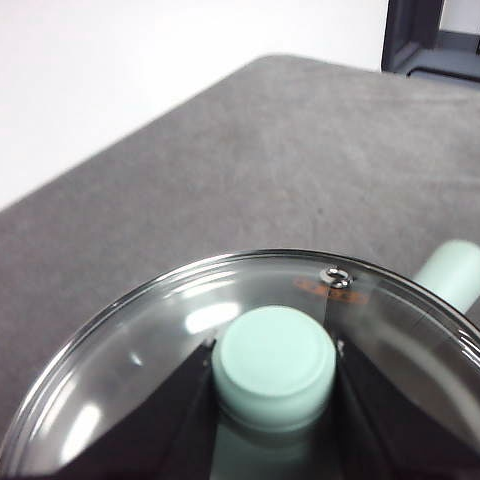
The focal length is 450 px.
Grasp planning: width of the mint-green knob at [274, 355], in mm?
Probably around 27 mm.

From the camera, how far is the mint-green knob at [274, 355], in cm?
It's 10.9 cm away.

